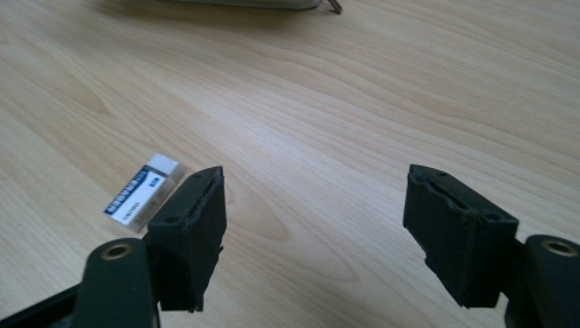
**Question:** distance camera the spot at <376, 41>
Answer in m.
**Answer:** approx. 0.236 meters

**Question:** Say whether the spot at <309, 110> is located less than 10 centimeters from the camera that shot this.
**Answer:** nope

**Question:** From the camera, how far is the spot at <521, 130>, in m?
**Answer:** approx. 0.185 meters

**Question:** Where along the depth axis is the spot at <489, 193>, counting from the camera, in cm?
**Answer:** approx. 16.3 centimeters

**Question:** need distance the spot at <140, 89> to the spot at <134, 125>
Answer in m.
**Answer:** approx. 0.034 meters

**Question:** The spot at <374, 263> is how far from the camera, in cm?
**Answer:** approx. 14.5 centimeters

